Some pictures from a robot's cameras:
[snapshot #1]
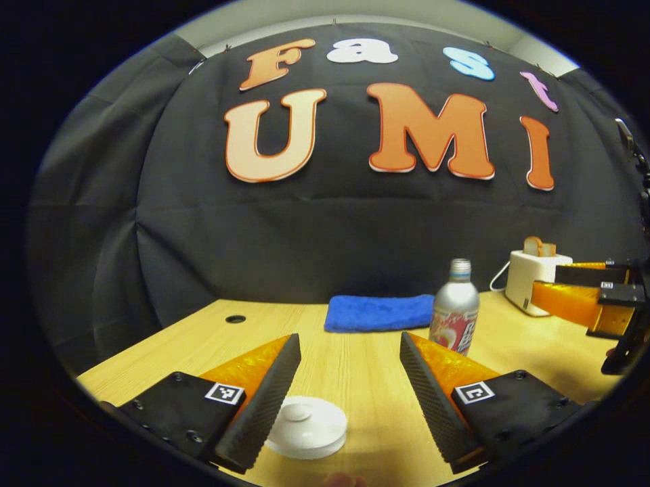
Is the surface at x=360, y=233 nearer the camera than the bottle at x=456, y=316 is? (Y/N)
N
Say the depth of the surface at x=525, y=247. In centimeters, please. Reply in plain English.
As far as I can tell, the surface at x=525, y=247 is 41.1 centimetres from the camera.
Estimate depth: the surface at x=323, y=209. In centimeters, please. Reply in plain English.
The surface at x=323, y=209 has a depth from the camera of 54.8 centimetres.
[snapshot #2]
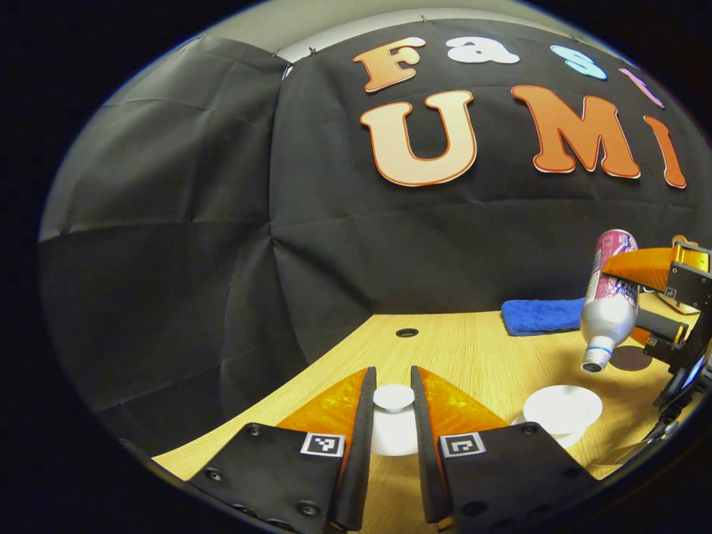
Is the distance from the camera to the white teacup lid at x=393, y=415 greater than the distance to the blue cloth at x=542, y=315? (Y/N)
N
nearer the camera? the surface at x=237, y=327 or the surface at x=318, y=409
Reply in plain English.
Out of the surface at x=237, y=327 and the surface at x=318, y=409, closest to the camera is the surface at x=318, y=409.
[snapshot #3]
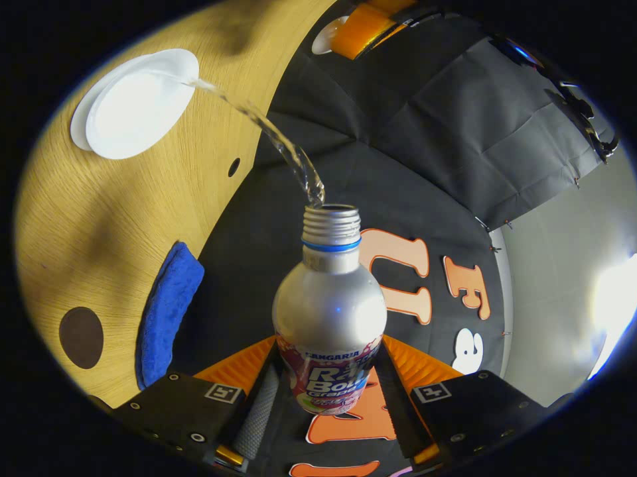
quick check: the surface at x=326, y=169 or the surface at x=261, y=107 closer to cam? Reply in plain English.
Between the surface at x=326, y=169 and the surface at x=261, y=107, the one more in the foreground is the surface at x=261, y=107.
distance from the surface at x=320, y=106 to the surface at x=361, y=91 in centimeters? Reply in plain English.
The segment joining the surface at x=320, y=106 and the surface at x=361, y=91 has a length of 15.5 centimetres.
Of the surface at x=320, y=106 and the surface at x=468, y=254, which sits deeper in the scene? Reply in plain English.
Of the surface at x=320, y=106 and the surface at x=468, y=254, the one with the larger depth is the surface at x=468, y=254.
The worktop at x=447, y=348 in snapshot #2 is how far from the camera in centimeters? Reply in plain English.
The camera is separated from the worktop at x=447, y=348 in snapshot #2 by 42.8 centimetres.
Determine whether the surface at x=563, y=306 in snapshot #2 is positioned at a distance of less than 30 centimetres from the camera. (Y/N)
N
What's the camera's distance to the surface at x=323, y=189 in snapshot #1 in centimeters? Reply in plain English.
The camera is separated from the surface at x=323, y=189 in snapshot #1 by 53.8 centimetres.
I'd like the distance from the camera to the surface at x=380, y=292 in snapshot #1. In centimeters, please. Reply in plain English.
Relative to the camera, the surface at x=380, y=292 in snapshot #1 sits at a depth of 58.1 centimetres.
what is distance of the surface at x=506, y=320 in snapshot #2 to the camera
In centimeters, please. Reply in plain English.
The z-distance from the camera to the surface at x=506, y=320 in snapshot #2 is 47.3 centimetres.
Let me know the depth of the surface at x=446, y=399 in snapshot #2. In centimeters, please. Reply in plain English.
The estimated depth of the surface at x=446, y=399 in snapshot #2 from the camera is 9.5 centimetres.
